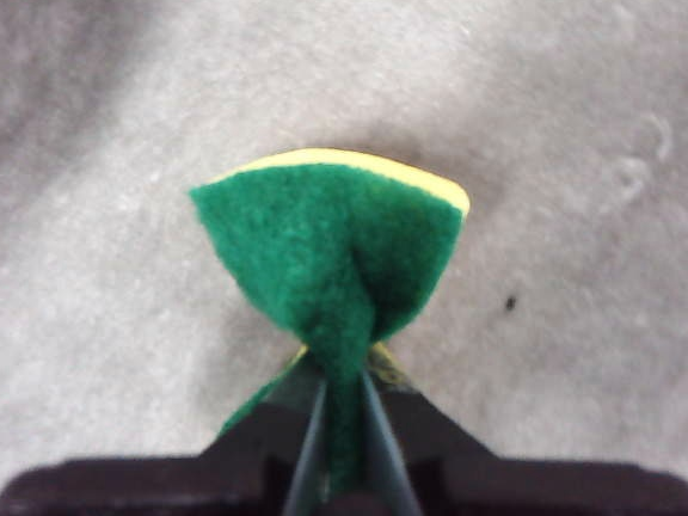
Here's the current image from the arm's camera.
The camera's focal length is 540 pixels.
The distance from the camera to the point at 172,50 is 0.15 metres.
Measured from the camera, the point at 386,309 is 0.13 metres away.
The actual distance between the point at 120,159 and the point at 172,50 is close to 0.03 metres.
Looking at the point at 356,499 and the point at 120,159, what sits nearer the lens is the point at 356,499.
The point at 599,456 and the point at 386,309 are 0.07 metres apart.
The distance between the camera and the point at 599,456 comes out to 0.15 metres.
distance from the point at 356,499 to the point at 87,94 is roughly 0.13 metres
